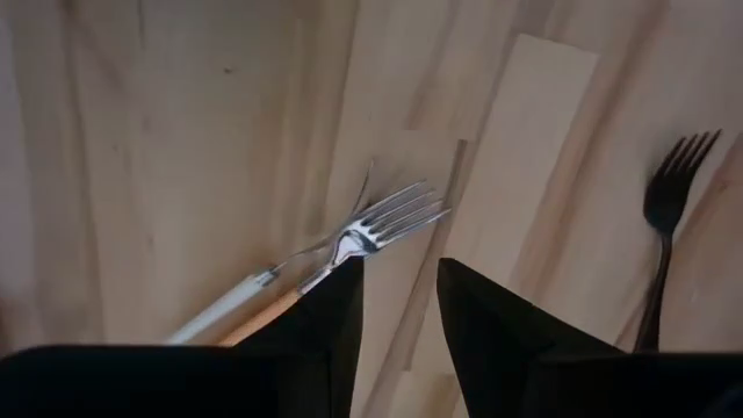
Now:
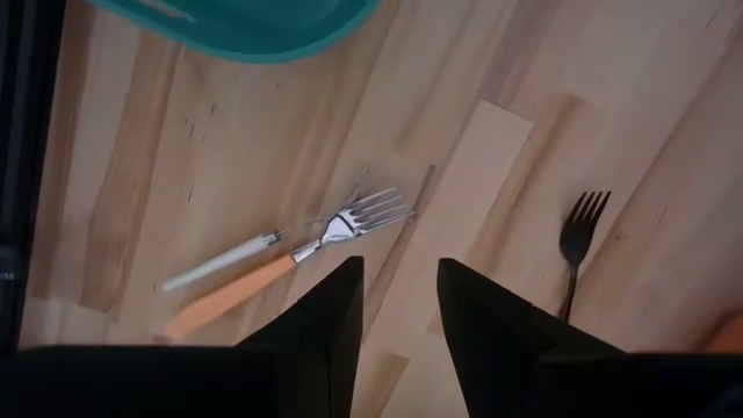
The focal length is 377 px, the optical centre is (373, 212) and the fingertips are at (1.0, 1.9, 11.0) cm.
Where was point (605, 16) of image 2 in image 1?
out of view
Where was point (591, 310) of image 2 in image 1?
[690, 284]
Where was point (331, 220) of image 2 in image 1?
[339, 238]
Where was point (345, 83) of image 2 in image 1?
[320, 47]
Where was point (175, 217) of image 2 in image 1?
[140, 274]
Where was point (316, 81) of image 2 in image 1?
[280, 51]
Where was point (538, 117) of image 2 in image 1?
[604, 45]
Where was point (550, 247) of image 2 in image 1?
[633, 217]
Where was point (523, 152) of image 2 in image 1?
[586, 99]
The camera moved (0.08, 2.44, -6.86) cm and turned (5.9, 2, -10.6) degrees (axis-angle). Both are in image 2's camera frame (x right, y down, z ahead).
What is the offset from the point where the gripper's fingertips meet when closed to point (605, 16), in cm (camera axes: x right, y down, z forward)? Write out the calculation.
Same point in image 1: out of view, so can't triangulate
Depth by eye ≈ 23.0 cm
Right of the camera ≈ 14.3 cm
Down from the camera ≈ -12.1 cm
From the fingertips = (right, down, depth) − fingertips = (14.3, -12.1, 23.0) − (1.0, 1.9, 11.0) = (13.3, -14.0, 12.0) cm
Between the fingers? no
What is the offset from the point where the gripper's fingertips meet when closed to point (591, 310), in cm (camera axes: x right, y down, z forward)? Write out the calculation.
Same point in image 1: (690, 284)
Lens distortion: small
Corrected for the turn = (690, 284) rotated by (-5.9, -2, 10.6) degrees = (656, 379)
Shift in y = 379 − 310 = 69 px
Pixels from centre = 379 − 212 = 167 px
Depth = (focal length × move down − pixels from centre × move ahead) / shift = (377 × 2.44 − 167 × (-6.86)) / 69 = (919.88 − (-1145.62)) / 69 = 2065.5 / 69 = 29.9 cm
Right of the camera ≈ 17.4 cm
Down from the camera ≈ 7.9 cm
From the fingertips = (right, down, depth) − fingertips = (17.4, 7.9, 29.9) − (1.0, 1.9, 11.0) = (16.4, 6.0, 18.9) cm
Between the fingers? no
